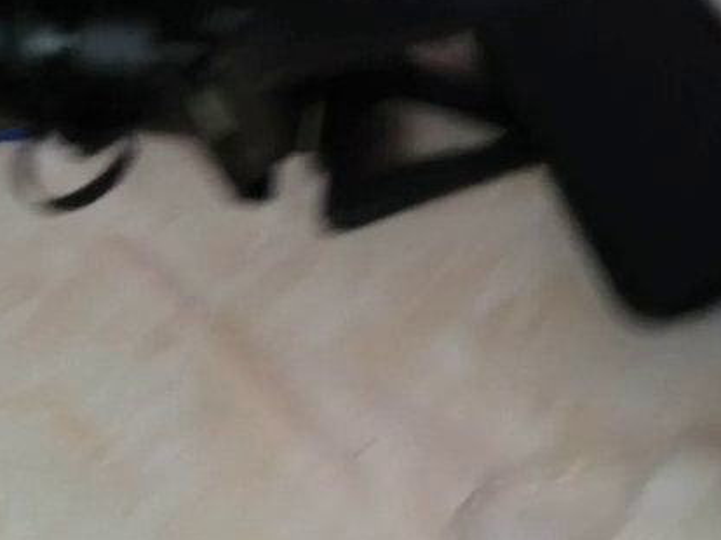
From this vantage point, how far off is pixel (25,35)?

0.227 meters.

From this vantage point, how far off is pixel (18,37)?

0.227 meters.

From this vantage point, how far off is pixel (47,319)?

0.346 meters.

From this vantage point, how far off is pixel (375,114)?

0.322 meters.

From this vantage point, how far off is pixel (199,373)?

0.308 meters.

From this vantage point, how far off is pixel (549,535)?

0.241 meters.

